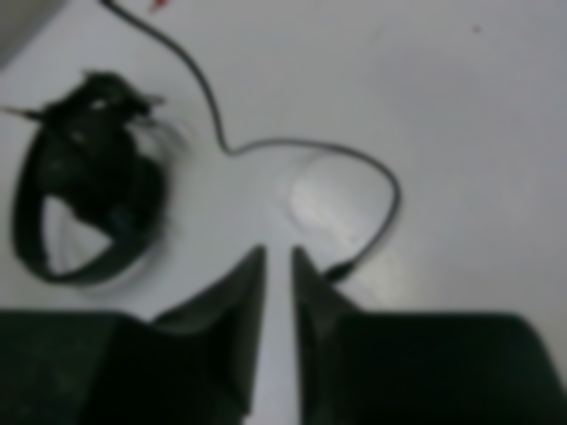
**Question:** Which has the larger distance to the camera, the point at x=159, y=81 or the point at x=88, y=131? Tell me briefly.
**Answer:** The point at x=159, y=81 is deeper.

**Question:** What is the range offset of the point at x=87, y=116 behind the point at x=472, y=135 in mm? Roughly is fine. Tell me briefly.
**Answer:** It's 32 mm deeper.

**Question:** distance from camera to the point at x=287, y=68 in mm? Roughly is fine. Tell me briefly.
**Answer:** Roughly 273 mm from the viewpoint.

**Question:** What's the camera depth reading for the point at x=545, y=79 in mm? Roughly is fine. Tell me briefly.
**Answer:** Maybe 204 mm.

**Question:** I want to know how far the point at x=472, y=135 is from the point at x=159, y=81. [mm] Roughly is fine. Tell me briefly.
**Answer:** Approximately 268 mm.

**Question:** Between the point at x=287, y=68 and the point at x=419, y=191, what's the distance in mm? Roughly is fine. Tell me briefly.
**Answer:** 144 mm or so.

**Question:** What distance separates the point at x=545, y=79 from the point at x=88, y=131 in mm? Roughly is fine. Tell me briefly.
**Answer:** Straight line: 289 mm.

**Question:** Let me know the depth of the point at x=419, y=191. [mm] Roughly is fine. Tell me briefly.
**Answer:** It's about 208 mm away.

